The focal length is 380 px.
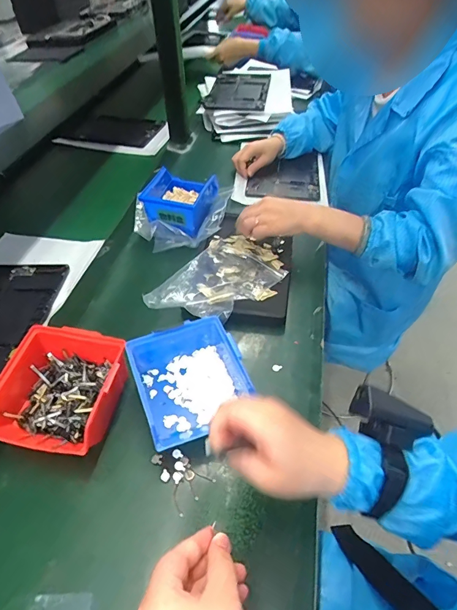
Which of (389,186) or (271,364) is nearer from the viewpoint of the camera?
(271,364)

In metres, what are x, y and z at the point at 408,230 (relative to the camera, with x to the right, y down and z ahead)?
(0.263, -0.109, 0.562)

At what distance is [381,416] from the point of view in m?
0.345

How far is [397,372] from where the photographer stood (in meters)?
1.282

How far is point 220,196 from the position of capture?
2.560 ft

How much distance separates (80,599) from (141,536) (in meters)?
0.068

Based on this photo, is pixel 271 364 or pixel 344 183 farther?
pixel 344 183

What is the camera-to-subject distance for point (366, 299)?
81.6cm

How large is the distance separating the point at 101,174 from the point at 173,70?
284 millimetres

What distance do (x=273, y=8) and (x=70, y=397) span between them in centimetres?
157.9

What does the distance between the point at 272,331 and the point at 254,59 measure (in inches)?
44.07

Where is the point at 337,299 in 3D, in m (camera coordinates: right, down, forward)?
(0.246, -0.012, 0.863)

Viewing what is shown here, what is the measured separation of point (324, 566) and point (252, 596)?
0.690 ft

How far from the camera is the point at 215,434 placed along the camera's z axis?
0.314 meters

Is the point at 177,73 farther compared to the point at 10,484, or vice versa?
the point at 177,73

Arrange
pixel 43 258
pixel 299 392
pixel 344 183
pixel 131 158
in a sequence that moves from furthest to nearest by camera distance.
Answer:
pixel 131 158 > pixel 344 183 > pixel 43 258 > pixel 299 392

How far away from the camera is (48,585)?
35.1 cm

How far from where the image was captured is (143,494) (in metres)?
0.408

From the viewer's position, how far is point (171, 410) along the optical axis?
0.471 metres

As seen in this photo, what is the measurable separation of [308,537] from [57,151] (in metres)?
1.005

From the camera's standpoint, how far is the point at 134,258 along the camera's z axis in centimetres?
65.2

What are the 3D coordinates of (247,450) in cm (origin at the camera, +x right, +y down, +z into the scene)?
(1.5, 11.8, 31.0)

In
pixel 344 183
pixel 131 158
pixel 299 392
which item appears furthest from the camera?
pixel 131 158
